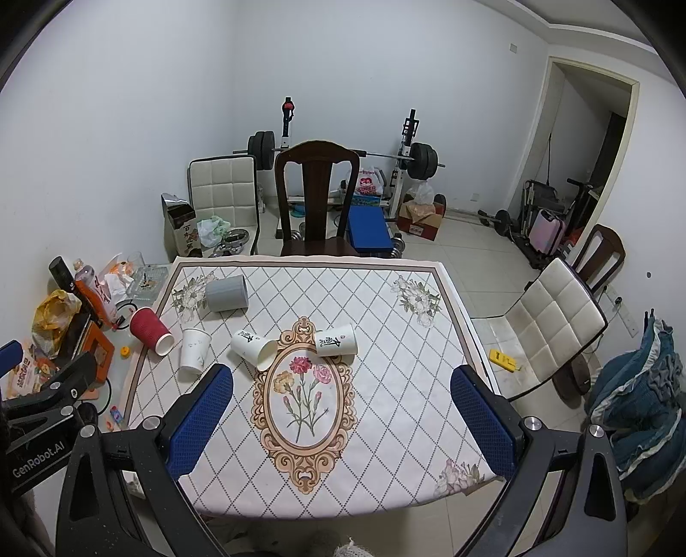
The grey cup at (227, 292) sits 60 centimeters from the camera.
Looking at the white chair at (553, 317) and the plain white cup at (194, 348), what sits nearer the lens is the plain white cup.
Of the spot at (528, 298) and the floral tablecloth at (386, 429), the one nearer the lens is the floral tablecloth at (386, 429).
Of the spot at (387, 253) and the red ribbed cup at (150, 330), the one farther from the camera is the spot at (387, 253).
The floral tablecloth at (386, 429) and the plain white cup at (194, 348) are 43 centimeters apart.
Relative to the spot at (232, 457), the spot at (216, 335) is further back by 19 centimeters.
